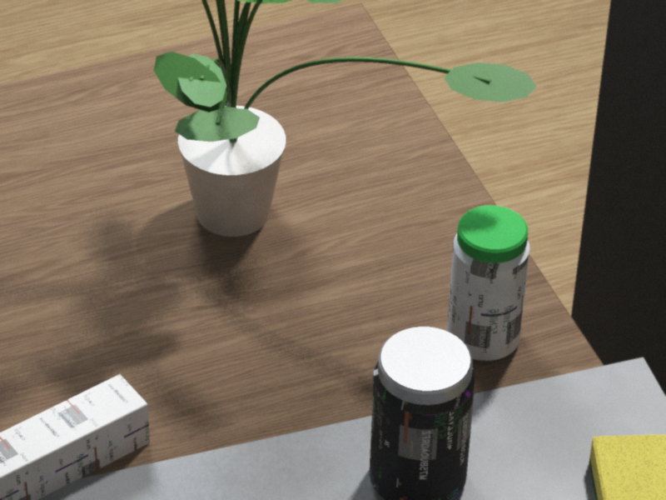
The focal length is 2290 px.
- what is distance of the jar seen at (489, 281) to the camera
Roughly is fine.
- 1.8 m
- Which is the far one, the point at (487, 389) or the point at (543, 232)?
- The point at (543, 232)
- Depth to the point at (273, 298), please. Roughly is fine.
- 1.9 m
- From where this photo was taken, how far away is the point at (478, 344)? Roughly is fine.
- 1.8 m
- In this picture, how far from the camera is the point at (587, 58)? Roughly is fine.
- 3.2 m
